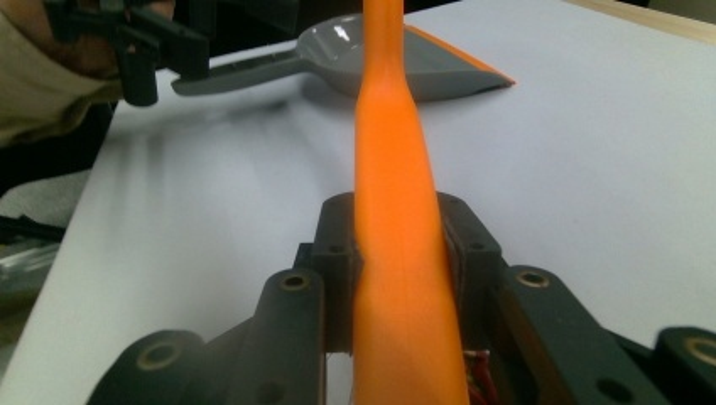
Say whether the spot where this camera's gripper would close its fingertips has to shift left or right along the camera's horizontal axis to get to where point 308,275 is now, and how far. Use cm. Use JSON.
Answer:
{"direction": "left", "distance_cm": 1.8}

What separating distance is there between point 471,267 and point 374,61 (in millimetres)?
67

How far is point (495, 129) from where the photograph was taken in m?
0.250

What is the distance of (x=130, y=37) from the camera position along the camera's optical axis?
0.583 ft

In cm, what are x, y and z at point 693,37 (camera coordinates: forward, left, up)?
(34.9, -32.1, 15.6)

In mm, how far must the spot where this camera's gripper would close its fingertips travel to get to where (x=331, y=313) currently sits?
43

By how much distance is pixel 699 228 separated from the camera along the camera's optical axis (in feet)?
0.552

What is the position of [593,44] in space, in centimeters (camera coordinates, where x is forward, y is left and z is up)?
(32.8, -21.3, 14.2)

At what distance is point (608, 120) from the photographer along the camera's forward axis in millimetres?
240

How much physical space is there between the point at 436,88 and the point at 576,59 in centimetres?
13.6

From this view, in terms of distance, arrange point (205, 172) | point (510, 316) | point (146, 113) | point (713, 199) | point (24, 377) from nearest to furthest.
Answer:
point (510, 316)
point (24, 377)
point (713, 199)
point (205, 172)
point (146, 113)

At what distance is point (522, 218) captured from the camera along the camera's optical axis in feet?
0.612

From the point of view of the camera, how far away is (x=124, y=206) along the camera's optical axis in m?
0.238

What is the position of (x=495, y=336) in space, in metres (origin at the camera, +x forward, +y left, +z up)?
(0.070, -0.027, -0.026)

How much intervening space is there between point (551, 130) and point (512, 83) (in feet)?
0.222

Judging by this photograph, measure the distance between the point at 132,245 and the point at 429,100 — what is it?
22.7 centimetres

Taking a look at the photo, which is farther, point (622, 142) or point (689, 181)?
point (622, 142)

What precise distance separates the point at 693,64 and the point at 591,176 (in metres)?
0.172

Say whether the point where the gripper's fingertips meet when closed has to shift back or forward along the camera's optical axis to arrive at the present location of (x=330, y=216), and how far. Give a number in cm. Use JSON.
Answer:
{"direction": "back", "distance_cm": 2.0}

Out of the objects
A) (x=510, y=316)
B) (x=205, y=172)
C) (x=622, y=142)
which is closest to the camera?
(x=510, y=316)

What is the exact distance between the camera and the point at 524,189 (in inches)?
7.96

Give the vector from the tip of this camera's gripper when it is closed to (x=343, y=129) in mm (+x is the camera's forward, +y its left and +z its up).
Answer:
(162, 19, 61)

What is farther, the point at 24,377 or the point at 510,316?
the point at 24,377

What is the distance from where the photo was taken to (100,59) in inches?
9.79

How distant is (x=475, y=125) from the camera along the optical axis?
25.6 centimetres

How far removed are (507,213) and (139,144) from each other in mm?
283

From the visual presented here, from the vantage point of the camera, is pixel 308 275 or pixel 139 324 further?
pixel 139 324
